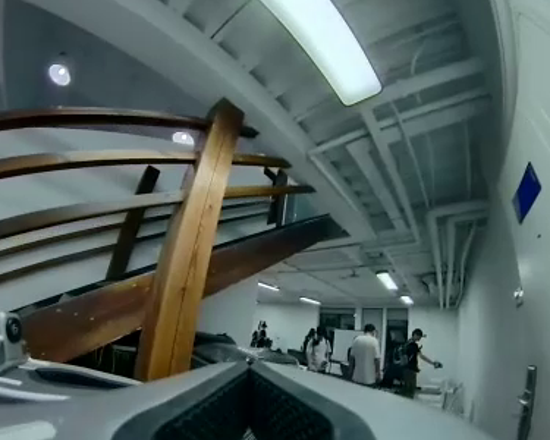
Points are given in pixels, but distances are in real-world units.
need distance the point at 132,122 to the point at 222,307
Round it. -> The distance is about 2.2 m.
depth of the point at 222,307
Round it. -> It's about 2.4 m away.
Camera-to-point at 348,131 range? Round it. -> About 1.5 m.
